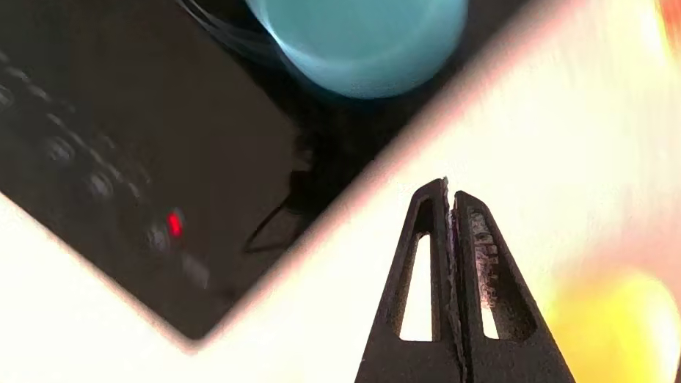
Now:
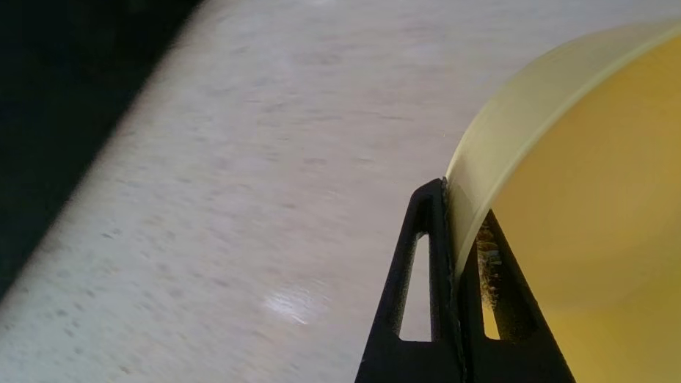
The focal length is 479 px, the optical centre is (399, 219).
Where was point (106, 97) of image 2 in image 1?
[352, 172]
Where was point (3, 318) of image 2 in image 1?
[267, 286]
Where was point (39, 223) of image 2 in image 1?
[302, 234]
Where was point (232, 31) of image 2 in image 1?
[421, 146]
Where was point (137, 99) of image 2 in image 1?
[367, 175]
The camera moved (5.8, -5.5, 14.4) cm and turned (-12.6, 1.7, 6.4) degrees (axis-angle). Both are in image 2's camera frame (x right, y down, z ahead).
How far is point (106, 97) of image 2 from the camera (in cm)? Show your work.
In image 1: (352, 172)
Lens distortion: small
Without the rotation = (352, 172) rotated by (12.6, -1.7, -6.4) degrees = (324, 68)
Shift in x = 324 - 106 = 218 px
Pixels from centre = 324 - 399 = -75 px
Depth = (focal length × move right - pixels from centre × move ahead) / shift = (479 × 5.8 - (-75) × 14.4) / 218 = (2778.2 - (-1080)) / 218 = 3858.2 / 218 = 17.7 cm
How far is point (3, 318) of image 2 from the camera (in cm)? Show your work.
In image 1: (267, 286)
Lens distortion: small
Without the rotation = (267, 286) rotated by (12.6, -1.7, -6.4) degrees = (255, 196)
Shift in x = 255 - 3 = 252 px
Pixels from centre = 255 - 399 = -144 px
Depth = (focal length × move right - pixels from centre × move ahead) / shift = (479 × 5.8 - (-144) × 14.4) / 252 = (2778.2 - (-2073.6)) / 252 = 4851.8 / 252 = 19.3 cm
